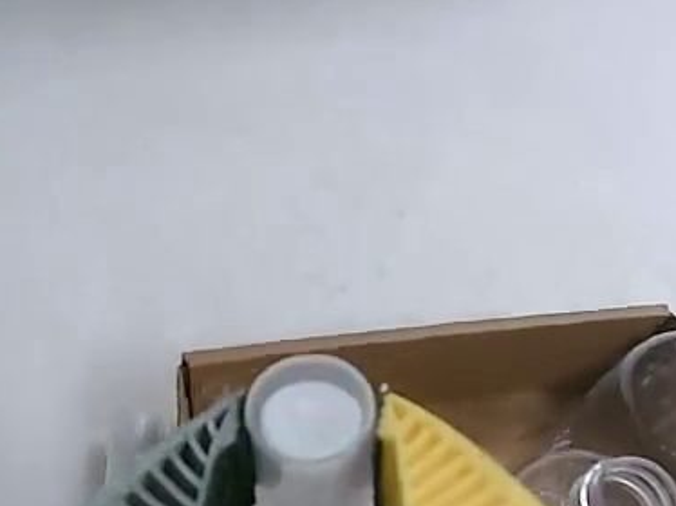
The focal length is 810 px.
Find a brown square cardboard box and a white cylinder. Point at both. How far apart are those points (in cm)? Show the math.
Brown square cardboard box: at (501, 378), depth ~ 28.2 cm
White cylinder: at (311, 407), depth ~ 12.6 cm
Gap in the image plane ~ 6.3 cm
Depth gap = 28.2 - 12.6 = 15.6 cm
Total distance = sqrt(gap in the image plane**2 + depth gap**2) = sqrt(6.3**2 + 15.6**2) = 16.8 cm
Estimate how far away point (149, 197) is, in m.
0.326
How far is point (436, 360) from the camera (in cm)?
26.0
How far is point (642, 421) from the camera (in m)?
0.213
